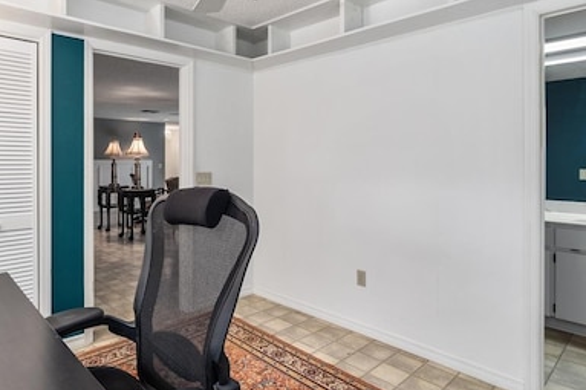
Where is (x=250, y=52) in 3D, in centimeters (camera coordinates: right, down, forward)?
(-47, -152, 398)

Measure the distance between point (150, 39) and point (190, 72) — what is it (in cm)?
55

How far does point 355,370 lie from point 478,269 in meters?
0.99

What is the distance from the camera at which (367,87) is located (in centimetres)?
302

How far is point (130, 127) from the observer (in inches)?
377

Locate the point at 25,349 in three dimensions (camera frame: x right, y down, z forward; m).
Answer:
(-0.76, 0.44, 1.07)

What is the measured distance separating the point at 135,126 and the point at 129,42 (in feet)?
24.7

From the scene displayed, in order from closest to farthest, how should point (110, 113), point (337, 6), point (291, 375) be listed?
point (291, 375) → point (337, 6) → point (110, 113)

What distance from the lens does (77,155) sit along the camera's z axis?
2589 mm

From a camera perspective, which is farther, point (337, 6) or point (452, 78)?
point (337, 6)

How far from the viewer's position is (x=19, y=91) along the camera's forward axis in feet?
7.52

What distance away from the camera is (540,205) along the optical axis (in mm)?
2378

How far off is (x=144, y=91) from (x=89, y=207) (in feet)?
12.7

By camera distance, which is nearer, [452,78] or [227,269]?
[227,269]

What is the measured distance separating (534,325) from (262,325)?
182 cm

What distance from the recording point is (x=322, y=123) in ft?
10.9

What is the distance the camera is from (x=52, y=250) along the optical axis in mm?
2522

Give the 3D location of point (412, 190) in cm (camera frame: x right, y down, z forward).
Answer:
(81, -5, 289)

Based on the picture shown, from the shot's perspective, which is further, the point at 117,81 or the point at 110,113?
the point at 110,113

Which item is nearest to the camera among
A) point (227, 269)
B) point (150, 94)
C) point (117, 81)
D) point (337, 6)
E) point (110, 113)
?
point (227, 269)

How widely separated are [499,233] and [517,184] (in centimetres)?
31

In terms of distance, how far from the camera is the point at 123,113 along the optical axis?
27.9ft

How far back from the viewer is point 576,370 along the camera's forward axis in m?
2.84
